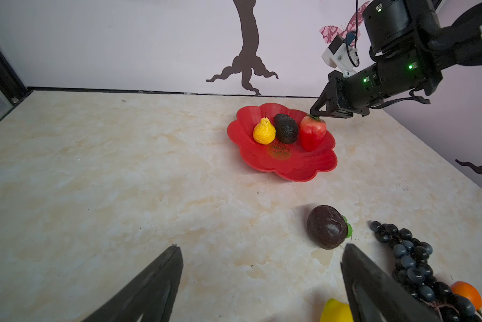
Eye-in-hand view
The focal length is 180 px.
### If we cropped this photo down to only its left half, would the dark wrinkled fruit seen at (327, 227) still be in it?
no

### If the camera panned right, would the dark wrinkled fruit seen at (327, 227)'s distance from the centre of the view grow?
no

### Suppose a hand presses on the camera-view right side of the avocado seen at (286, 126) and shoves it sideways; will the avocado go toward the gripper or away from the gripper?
toward the gripper

